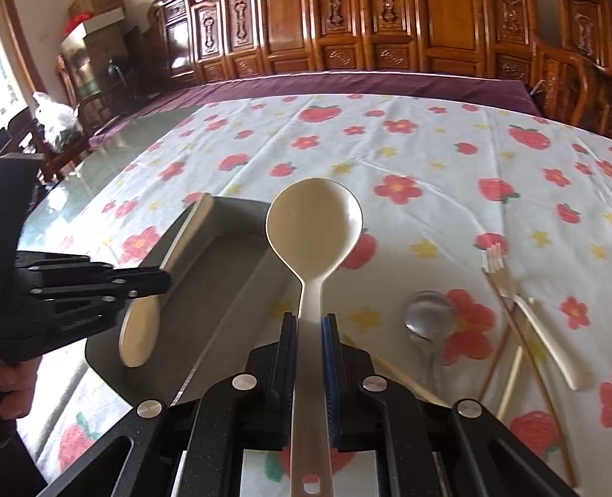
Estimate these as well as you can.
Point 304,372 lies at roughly 10.5 cm from the camera.
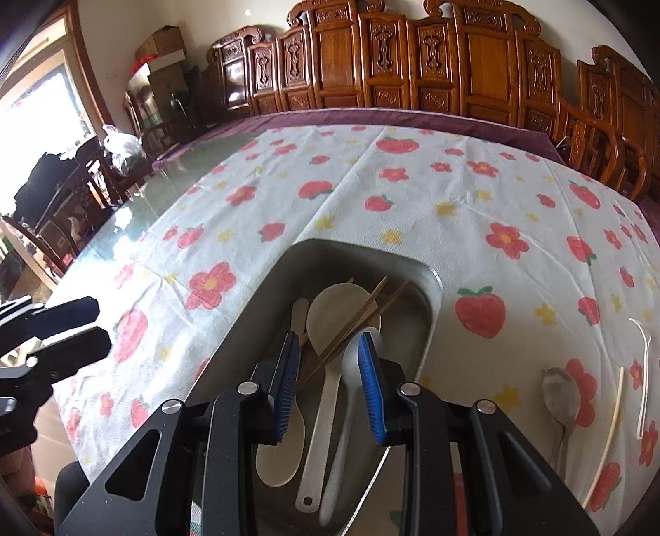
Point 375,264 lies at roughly 18.7 cm from the camera.
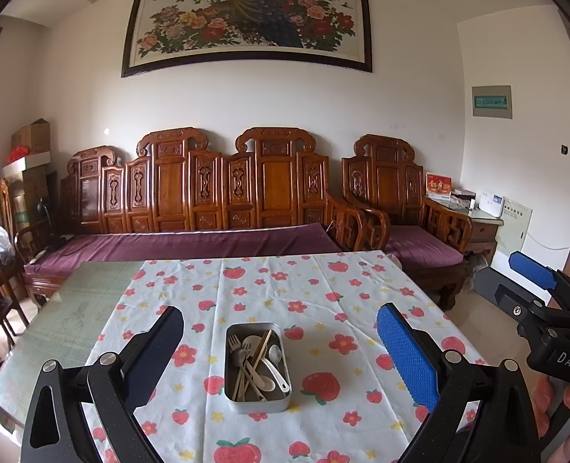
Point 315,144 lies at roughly 150.9 cm from the camera.
